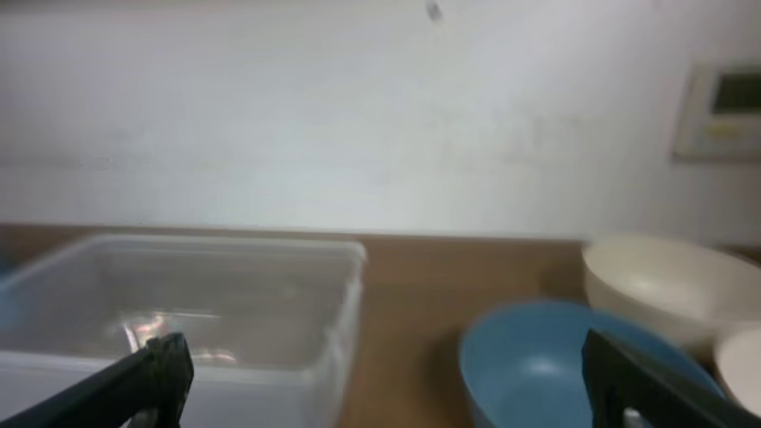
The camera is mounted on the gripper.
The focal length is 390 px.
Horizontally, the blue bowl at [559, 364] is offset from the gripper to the right.
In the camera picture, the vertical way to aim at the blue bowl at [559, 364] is down.
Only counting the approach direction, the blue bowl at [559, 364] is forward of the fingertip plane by 0.186m.
